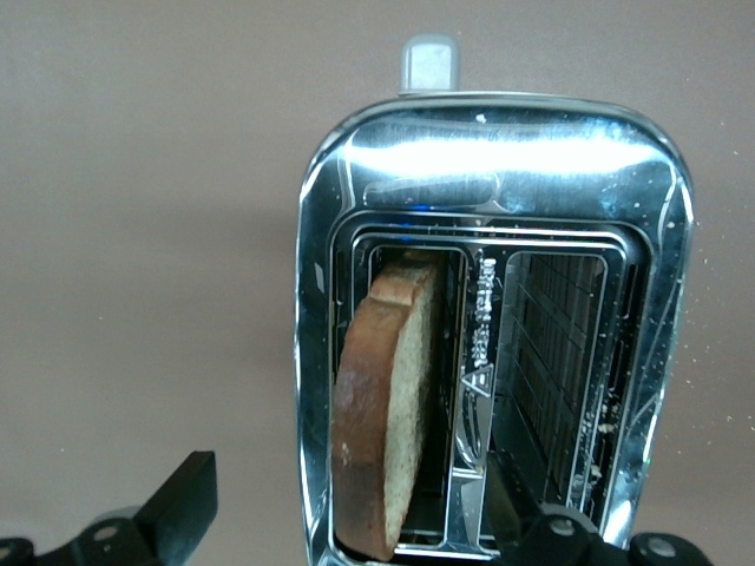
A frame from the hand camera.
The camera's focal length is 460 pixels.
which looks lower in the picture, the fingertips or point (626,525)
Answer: point (626,525)
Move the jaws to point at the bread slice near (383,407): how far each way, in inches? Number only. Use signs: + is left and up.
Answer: [-0.4, 1.0]
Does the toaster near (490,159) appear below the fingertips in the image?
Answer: no
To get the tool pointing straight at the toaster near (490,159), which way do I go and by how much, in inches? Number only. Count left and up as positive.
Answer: [-1.9, 4.2]
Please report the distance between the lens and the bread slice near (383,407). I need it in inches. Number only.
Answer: 5.7
